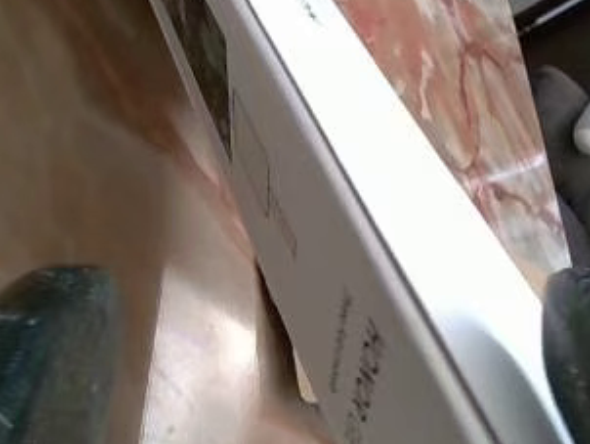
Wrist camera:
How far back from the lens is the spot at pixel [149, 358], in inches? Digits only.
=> 7.2
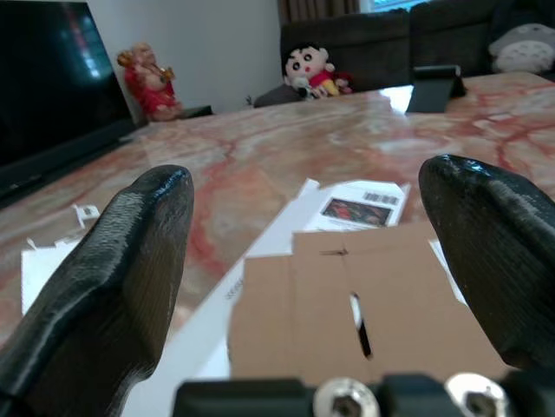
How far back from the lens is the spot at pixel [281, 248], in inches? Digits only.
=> 10.1
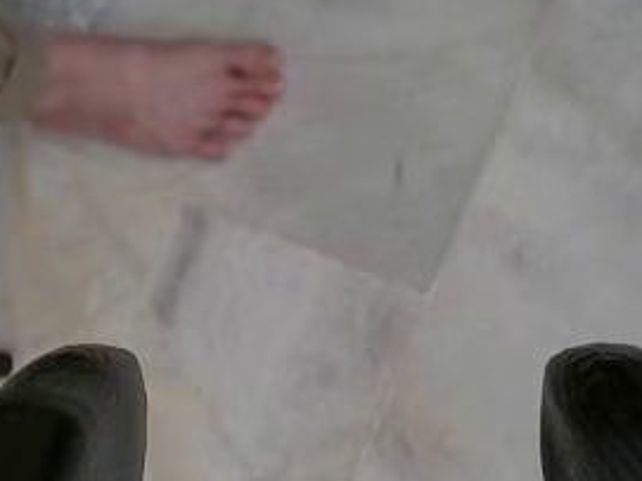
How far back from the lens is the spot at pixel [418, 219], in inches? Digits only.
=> 27.1
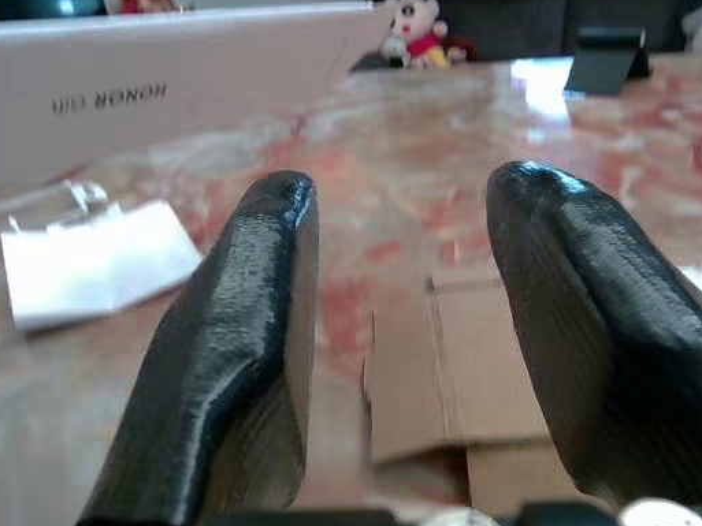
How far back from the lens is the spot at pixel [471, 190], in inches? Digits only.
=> 15.2
